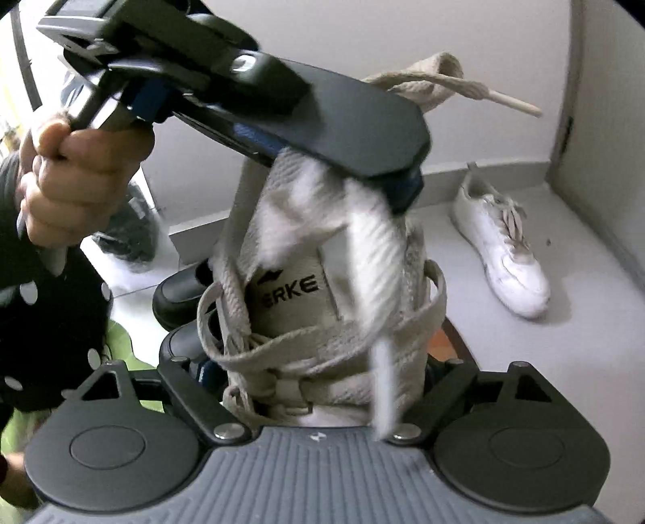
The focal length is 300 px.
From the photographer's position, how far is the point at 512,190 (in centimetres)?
59.9

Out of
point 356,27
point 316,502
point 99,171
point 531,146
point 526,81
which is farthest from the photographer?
point 531,146

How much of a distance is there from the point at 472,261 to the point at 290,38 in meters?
0.46

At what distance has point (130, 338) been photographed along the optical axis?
0.45 metres

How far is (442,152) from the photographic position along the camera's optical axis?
0.52m

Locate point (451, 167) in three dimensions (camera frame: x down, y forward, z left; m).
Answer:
(-0.210, 0.528, -0.263)

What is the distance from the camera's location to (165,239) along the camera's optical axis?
0.61 metres

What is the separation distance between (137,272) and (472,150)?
745mm

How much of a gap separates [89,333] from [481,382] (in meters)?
0.57

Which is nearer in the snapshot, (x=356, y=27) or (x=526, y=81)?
(x=356, y=27)

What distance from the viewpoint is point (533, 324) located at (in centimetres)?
37.2

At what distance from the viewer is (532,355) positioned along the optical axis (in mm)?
341

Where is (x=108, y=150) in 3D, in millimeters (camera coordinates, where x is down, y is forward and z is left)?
(-52, 96, 89)

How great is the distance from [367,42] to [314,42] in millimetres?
83

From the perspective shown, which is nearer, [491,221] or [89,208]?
[89,208]

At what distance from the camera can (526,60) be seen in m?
0.38

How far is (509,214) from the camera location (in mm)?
379

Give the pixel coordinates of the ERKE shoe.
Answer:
[323, 290]
